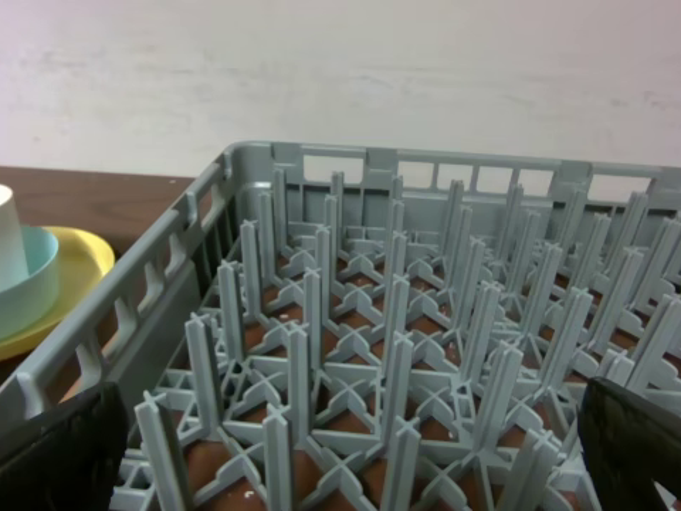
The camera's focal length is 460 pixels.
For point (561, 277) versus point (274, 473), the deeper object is point (561, 277).
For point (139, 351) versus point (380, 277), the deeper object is point (380, 277).
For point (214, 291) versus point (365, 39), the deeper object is point (365, 39).
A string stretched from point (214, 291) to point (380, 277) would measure 14.3 centimetres.
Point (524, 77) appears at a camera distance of 53.1 centimetres.
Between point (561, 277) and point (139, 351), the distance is 36.7 centimetres.
